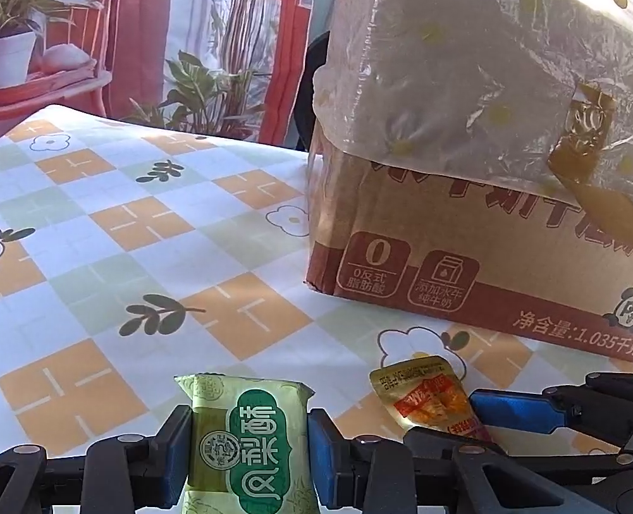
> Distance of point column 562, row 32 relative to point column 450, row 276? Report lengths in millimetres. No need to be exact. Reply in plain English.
Somewhere around 153 mm.
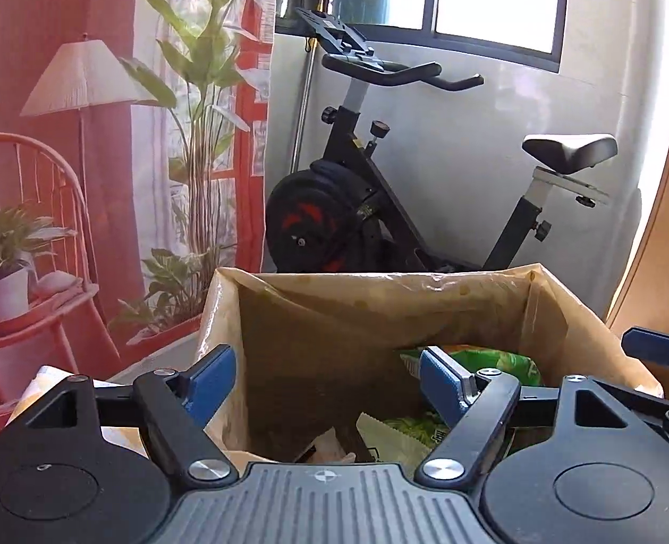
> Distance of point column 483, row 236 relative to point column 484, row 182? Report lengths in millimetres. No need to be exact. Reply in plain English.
Somewhere around 179 mm.
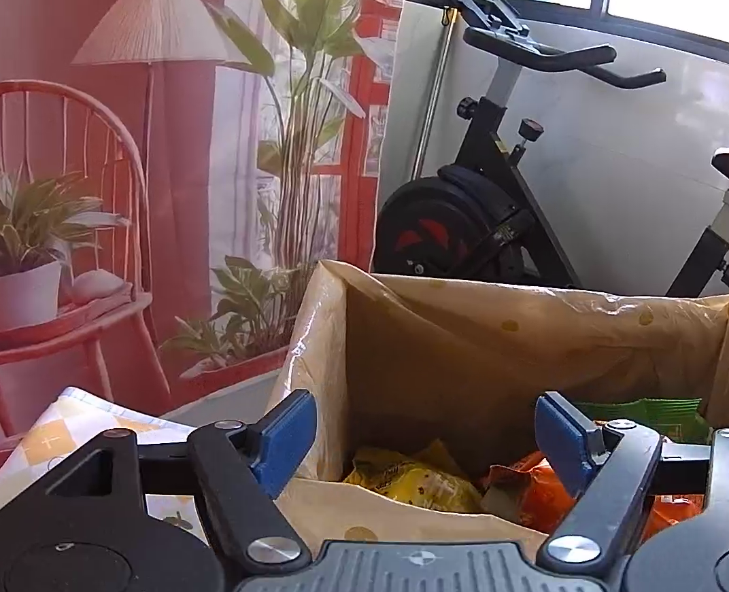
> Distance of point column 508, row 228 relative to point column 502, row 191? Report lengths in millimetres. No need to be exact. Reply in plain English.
Somewhere around 88 mm.
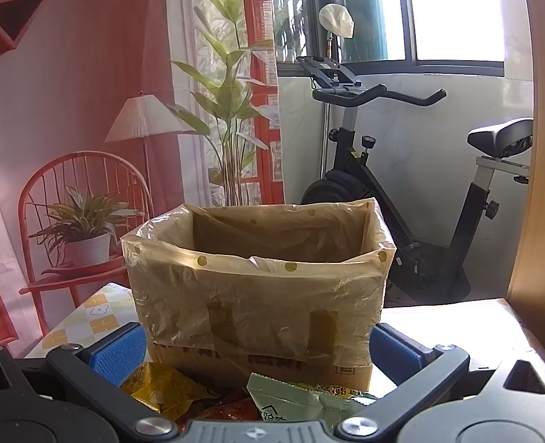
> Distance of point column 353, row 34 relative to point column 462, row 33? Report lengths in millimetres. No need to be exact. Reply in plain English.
Somewhere around 625 mm.
